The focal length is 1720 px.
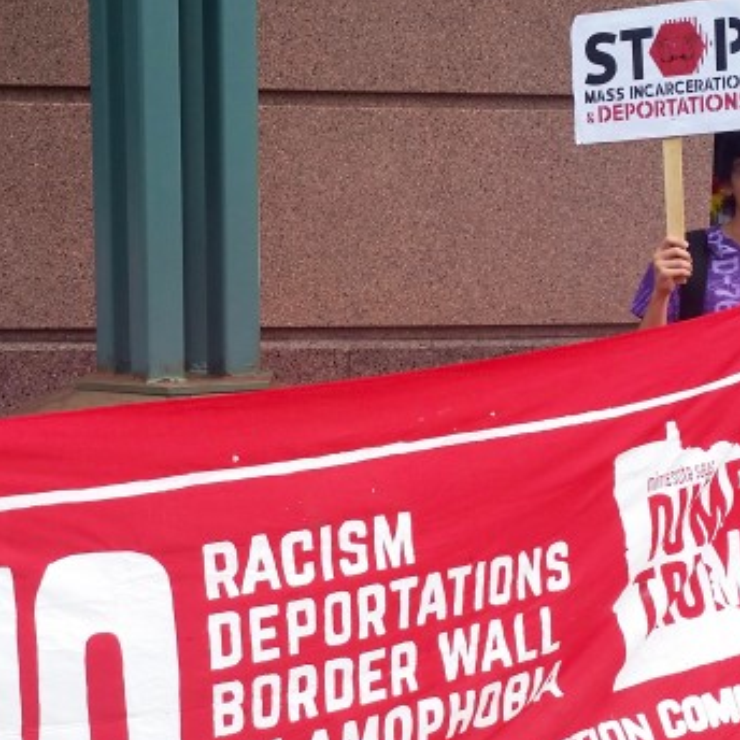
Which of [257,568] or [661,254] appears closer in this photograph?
[257,568]

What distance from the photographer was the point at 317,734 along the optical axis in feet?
12.1

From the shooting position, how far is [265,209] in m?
6.63

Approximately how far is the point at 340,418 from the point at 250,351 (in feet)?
4.15

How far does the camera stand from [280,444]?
369cm

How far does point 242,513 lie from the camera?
3.64 m

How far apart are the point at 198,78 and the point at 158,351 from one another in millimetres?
786

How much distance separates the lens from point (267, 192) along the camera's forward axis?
6.63 metres

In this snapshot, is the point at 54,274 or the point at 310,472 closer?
the point at 310,472

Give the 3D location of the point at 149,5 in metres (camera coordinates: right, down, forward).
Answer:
(-0.61, -1.00, 4.76)

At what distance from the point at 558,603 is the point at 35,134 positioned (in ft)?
10.3

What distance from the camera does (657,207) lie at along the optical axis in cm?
715

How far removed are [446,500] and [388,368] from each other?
291cm

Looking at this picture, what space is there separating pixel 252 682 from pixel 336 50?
141 inches

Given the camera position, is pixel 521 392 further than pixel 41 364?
No

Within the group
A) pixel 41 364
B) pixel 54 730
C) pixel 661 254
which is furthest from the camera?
pixel 41 364

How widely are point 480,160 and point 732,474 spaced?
2.80 m

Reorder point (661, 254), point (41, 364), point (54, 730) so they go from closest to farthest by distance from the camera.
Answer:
point (54, 730) < point (661, 254) < point (41, 364)

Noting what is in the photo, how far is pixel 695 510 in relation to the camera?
4.31m

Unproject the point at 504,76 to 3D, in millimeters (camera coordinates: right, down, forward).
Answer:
(529, -1160, 6933)

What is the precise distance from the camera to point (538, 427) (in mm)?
4051

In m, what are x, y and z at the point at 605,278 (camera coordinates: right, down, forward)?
(0.96, -0.37, 7.13)

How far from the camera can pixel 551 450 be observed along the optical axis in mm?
4058
